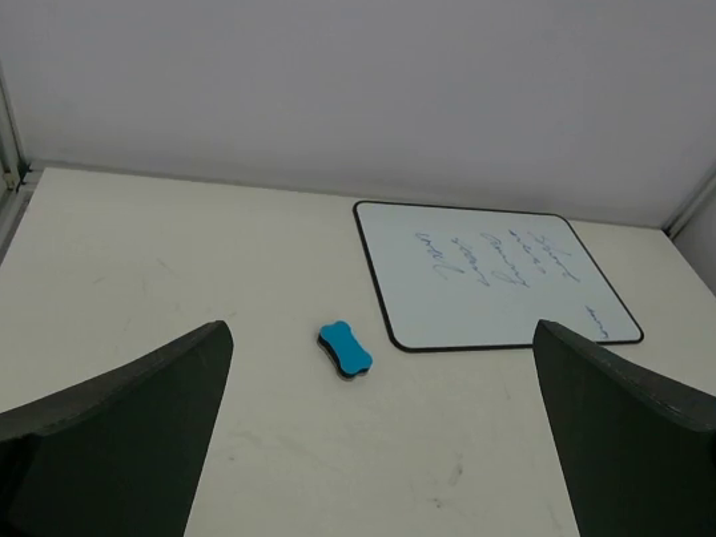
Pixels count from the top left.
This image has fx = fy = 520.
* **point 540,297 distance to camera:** 78 cm.
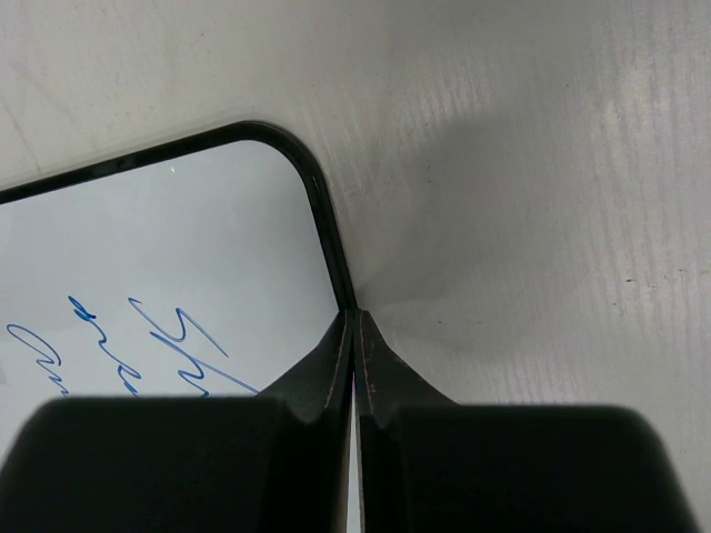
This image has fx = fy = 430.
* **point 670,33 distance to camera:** 10 cm.
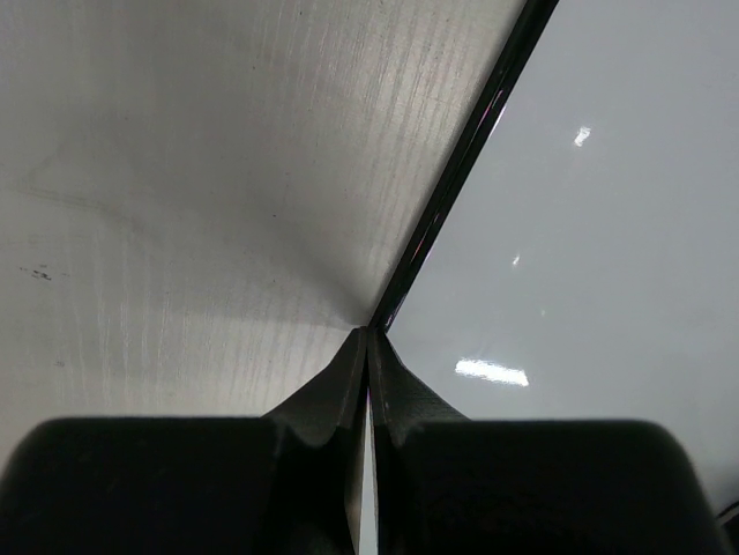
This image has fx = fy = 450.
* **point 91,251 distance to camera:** 12 cm.
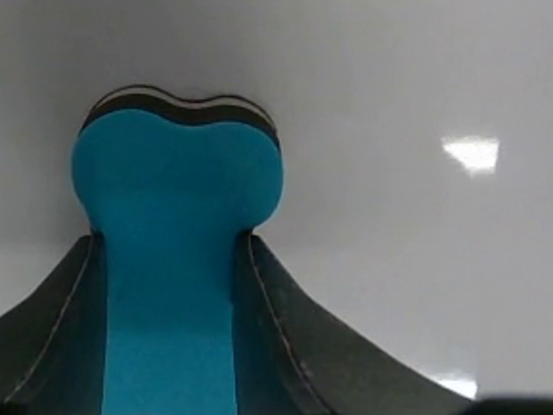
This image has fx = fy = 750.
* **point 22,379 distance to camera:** 8 cm.
